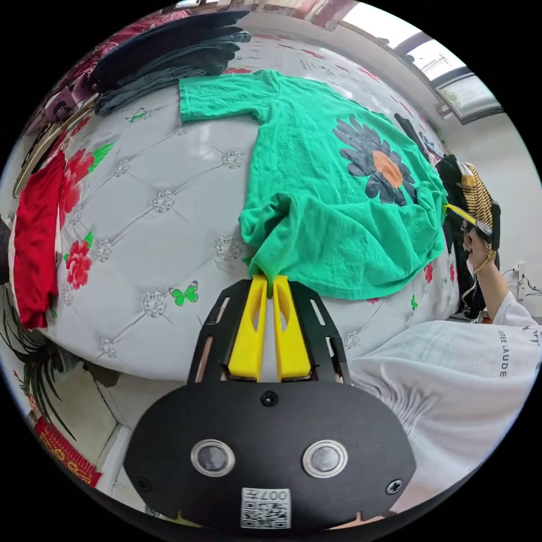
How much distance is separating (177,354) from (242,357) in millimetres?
164

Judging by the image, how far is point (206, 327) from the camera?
0.077 meters

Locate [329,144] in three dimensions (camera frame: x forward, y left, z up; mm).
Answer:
(225, -107, 244)

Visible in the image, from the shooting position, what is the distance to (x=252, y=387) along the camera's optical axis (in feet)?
0.162

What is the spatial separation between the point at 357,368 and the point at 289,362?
237mm

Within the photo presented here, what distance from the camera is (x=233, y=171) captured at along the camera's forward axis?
0.638 feet

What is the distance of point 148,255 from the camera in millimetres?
166

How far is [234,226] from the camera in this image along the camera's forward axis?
19.5 centimetres

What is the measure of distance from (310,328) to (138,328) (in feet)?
0.702

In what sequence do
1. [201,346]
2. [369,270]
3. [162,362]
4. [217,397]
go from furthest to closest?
[369,270], [162,362], [201,346], [217,397]

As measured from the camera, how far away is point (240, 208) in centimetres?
19.7

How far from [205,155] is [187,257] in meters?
0.156

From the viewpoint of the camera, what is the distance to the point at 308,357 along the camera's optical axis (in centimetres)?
6.7

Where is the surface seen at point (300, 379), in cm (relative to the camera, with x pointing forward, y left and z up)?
(6.2, -1.2, -4.6)

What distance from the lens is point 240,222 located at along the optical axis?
19.0 cm

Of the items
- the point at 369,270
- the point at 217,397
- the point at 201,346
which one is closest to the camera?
the point at 217,397

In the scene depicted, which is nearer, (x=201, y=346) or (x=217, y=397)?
(x=217, y=397)

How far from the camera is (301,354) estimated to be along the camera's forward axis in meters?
0.068

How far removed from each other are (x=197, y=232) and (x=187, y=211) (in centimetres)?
3.3

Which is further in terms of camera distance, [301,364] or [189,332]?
[189,332]

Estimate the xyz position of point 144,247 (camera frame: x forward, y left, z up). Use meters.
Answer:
(0.164, 0.166, 0.037)

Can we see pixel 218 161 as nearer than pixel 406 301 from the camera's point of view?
Yes

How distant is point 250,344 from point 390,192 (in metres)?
0.386
